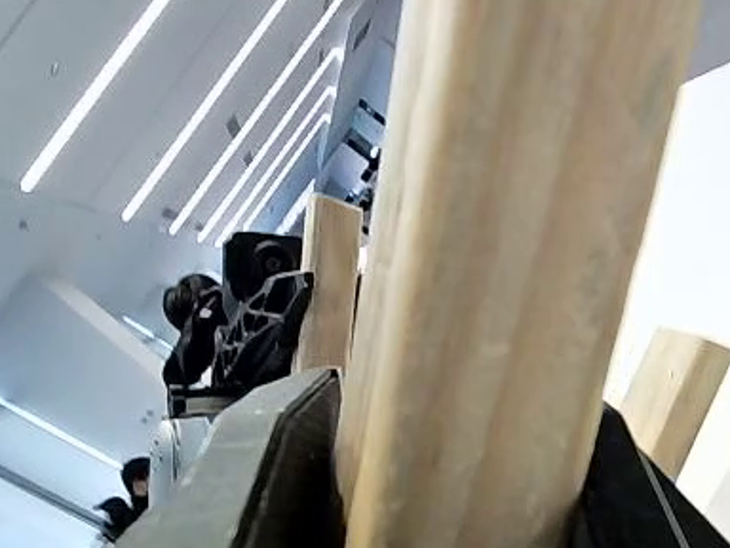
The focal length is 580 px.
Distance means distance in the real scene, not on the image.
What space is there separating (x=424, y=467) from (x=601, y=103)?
0.040 metres

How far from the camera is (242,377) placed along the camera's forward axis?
26.2 centimetres

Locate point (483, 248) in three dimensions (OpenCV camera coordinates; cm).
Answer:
(1.2, -0.3, 5.8)

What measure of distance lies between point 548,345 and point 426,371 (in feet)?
0.042

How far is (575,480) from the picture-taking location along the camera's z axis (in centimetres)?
5.9

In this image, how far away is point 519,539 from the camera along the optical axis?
58 millimetres

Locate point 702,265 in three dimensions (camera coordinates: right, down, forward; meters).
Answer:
(0.213, -0.006, 0.355)

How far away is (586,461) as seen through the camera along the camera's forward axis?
60 mm

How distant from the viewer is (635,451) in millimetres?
67

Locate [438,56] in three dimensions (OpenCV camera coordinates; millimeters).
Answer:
(7, -21, 60)

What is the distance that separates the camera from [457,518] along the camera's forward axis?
5.7cm

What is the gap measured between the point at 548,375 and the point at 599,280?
0.036 ft

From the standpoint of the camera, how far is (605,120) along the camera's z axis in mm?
59

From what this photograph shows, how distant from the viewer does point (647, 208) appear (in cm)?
6.0

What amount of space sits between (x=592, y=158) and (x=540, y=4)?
1.5 centimetres

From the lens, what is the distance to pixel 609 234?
0.058 m

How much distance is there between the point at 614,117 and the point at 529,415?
0.102 ft
